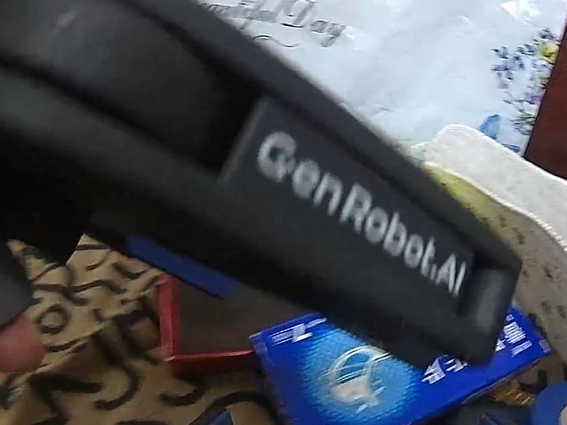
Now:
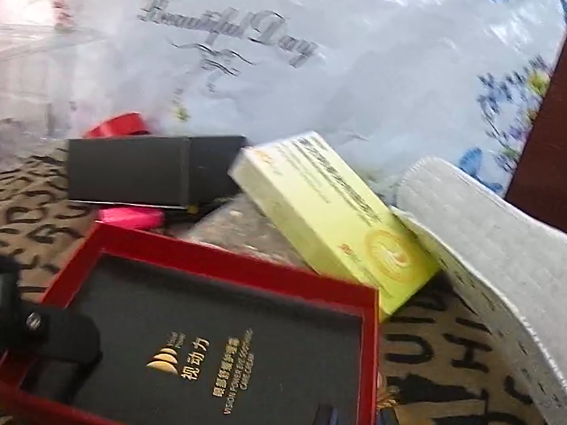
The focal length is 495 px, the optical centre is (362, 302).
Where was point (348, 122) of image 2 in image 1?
[377, 95]
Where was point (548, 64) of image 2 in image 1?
[555, 35]
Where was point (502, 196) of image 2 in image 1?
[521, 155]
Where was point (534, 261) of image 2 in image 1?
[551, 210]
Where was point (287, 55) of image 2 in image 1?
[318, 37]
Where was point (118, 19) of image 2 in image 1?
hidden
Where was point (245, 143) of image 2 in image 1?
hidden
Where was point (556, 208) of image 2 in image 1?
out of view
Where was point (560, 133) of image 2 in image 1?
out of view
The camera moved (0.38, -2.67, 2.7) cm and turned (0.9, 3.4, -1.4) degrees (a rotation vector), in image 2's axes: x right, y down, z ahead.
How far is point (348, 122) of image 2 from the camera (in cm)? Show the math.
Match in image 1: (377, 95)
Lens distortion: too large to triangulate
Depth by eye ≈ 33.1 cm
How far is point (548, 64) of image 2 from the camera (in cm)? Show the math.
Match in image 1: (555, 35)
Lens distortion: too large to triangulate
Depth by eye ≈ 26.4 cm
